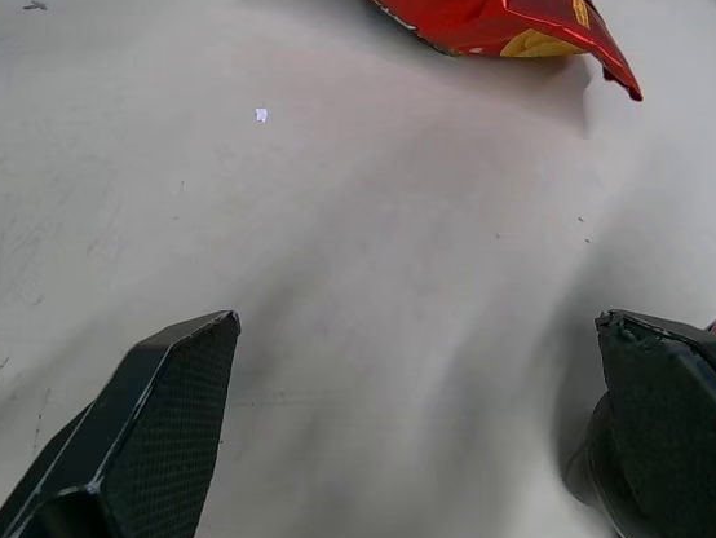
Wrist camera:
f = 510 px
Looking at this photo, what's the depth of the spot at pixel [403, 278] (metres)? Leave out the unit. 0.164
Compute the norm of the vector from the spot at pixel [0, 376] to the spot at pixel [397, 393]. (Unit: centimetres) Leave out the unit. 9.8
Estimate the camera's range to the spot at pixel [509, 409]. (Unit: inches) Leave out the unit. 5.7
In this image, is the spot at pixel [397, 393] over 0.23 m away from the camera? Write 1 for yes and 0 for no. 0
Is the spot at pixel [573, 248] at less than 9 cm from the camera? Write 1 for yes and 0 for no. 0
